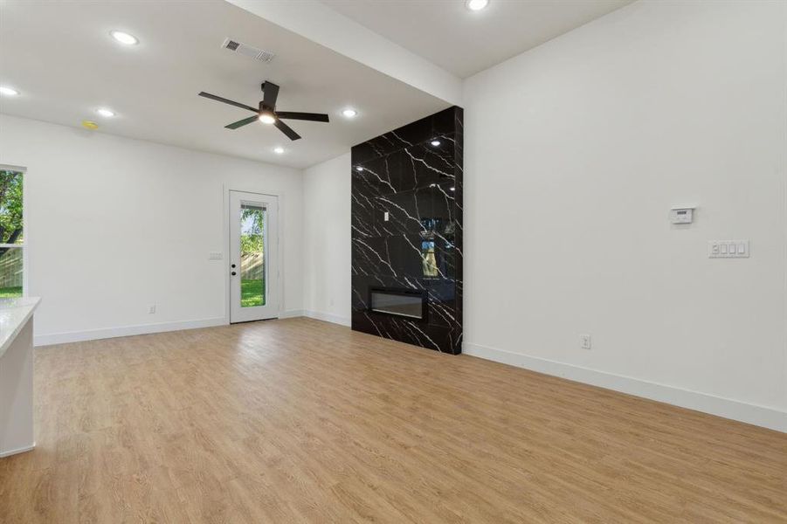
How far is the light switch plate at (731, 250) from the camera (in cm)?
261.5
